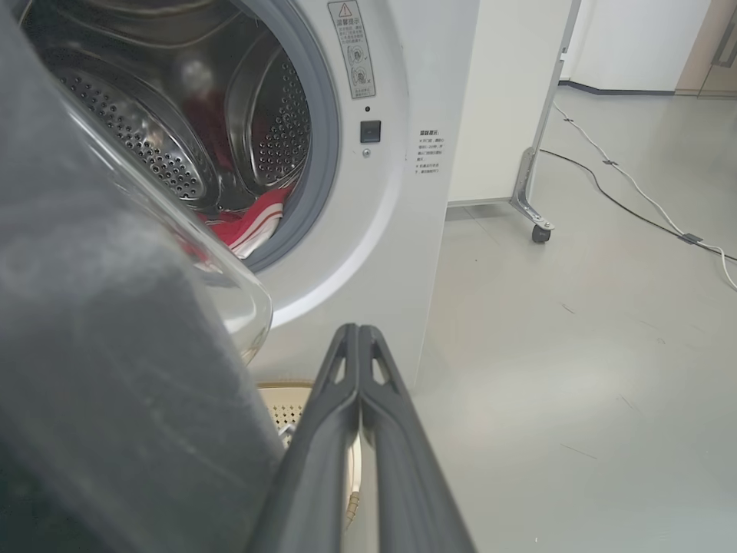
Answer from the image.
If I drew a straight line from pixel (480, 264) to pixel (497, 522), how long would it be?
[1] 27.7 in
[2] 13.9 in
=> 1
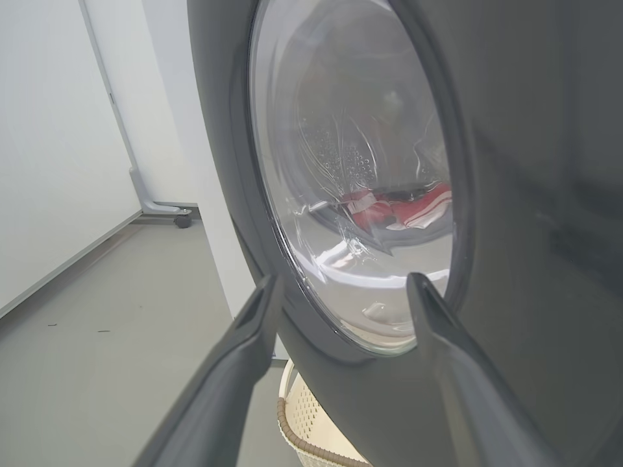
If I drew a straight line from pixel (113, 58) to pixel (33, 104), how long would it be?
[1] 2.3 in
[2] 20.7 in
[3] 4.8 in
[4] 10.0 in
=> 4
